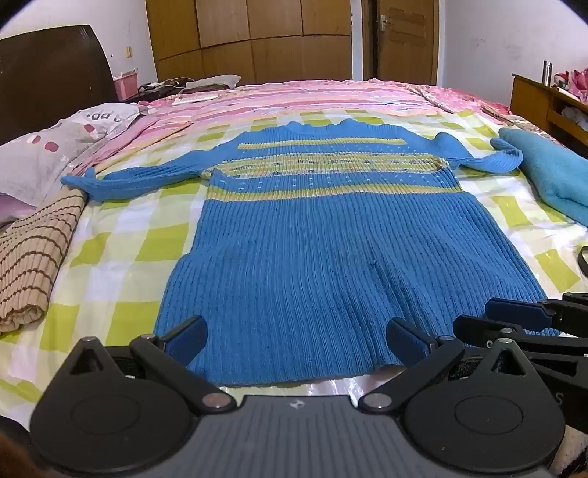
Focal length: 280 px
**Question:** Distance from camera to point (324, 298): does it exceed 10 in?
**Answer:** No.

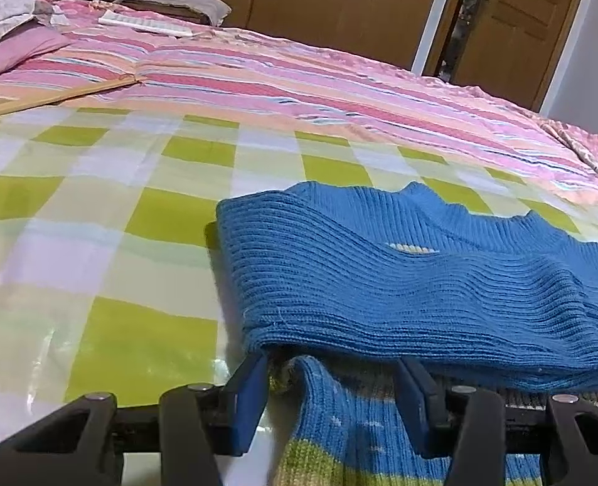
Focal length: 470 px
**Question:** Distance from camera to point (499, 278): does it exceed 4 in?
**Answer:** Yes.

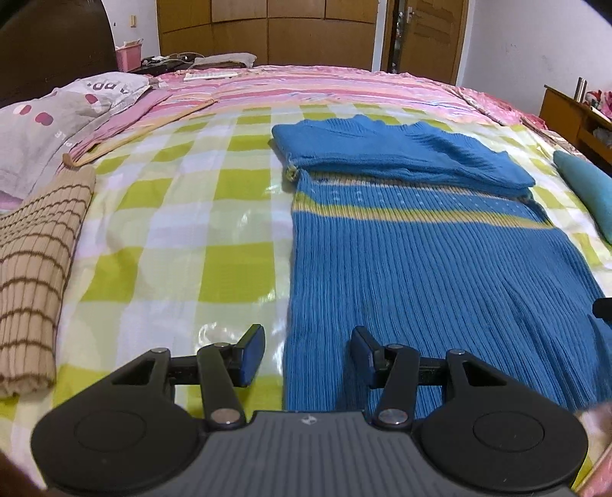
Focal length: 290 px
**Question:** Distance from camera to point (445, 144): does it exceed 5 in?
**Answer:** Yes.

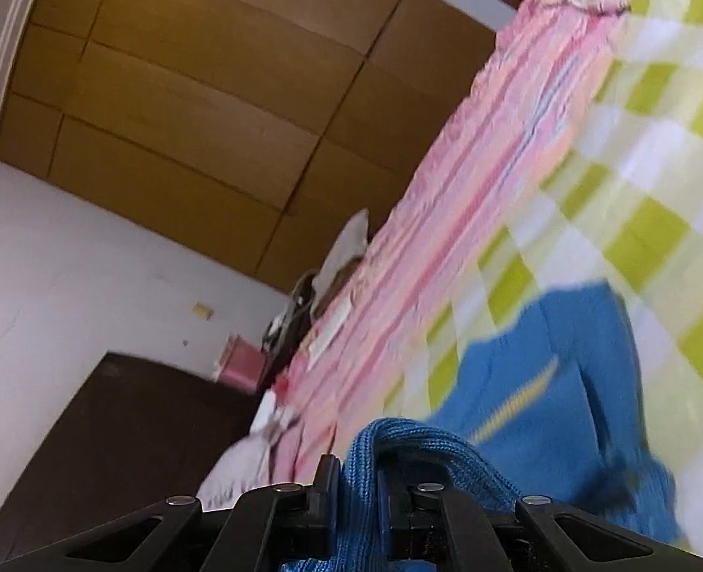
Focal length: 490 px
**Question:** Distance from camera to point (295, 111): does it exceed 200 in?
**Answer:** No.

